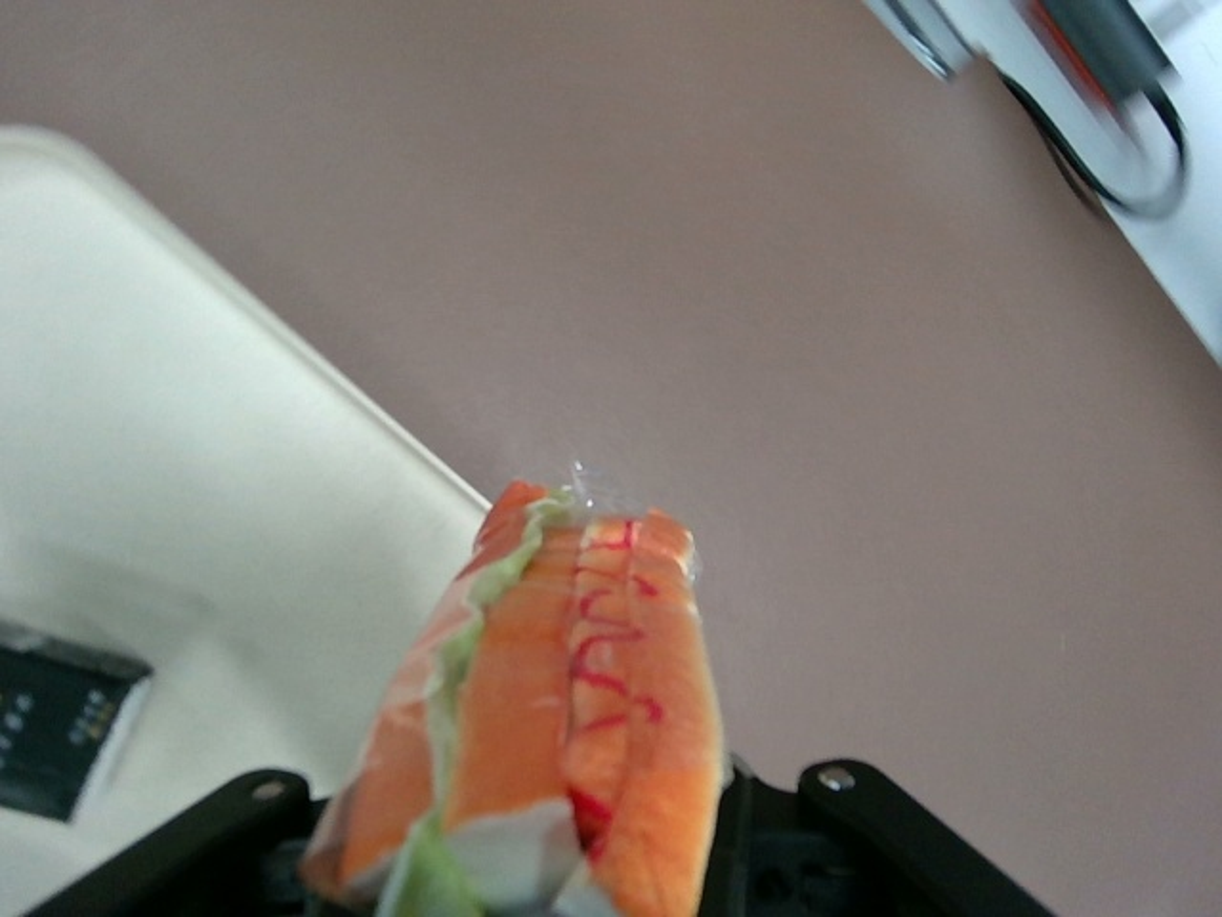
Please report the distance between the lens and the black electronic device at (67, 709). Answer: approximately 25.8 centimeters
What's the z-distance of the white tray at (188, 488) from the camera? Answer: approximately 29.6 centimeters
